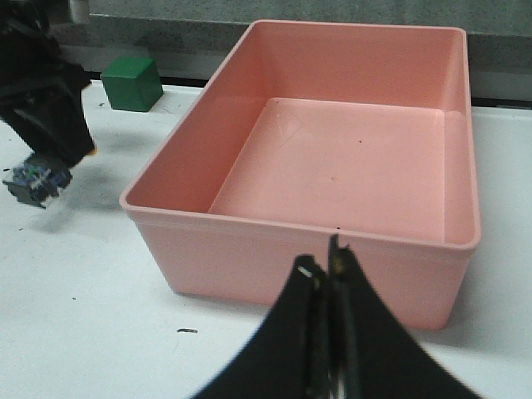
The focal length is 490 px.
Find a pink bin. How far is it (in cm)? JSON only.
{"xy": [327, 128], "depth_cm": 56.9}
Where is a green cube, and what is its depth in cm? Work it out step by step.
Position in the image: (132, 83)
Edges: (132, 57), (132, 110)
Size in the image = 110 − 57 = 53 px
Physical size ≈ 6.6 cm
Depth = focal length × physical size / size in the image = 490 × 6.6 / 53 = 61.0 cm
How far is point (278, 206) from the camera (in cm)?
47.1
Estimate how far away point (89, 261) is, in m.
0.431
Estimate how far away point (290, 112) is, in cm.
59.8
